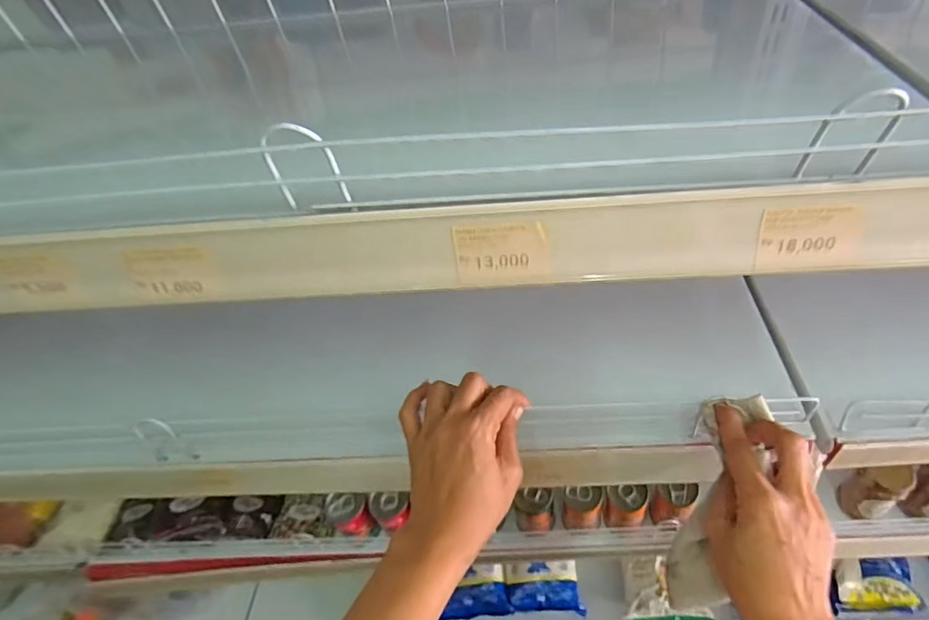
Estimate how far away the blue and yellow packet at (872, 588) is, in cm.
96.9
